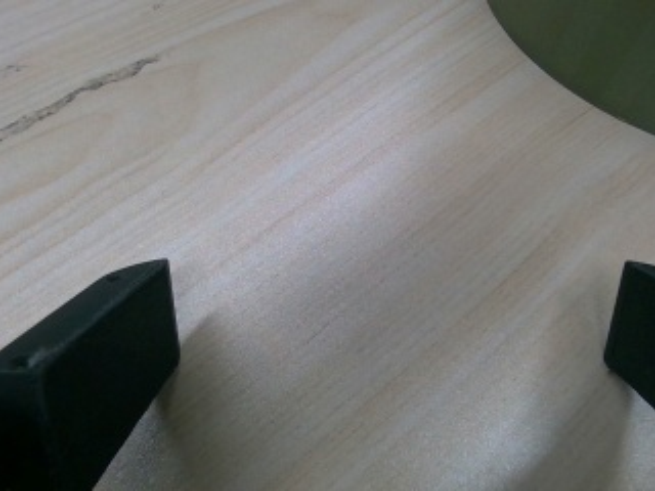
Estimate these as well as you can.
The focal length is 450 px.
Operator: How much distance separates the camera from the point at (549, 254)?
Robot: 10.7 centimetres
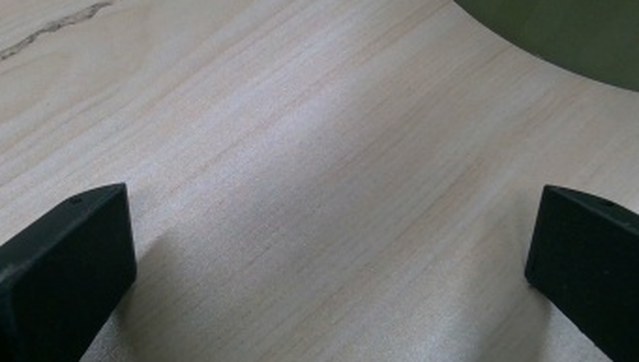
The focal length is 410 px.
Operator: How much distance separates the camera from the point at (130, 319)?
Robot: 9.2 centimetres
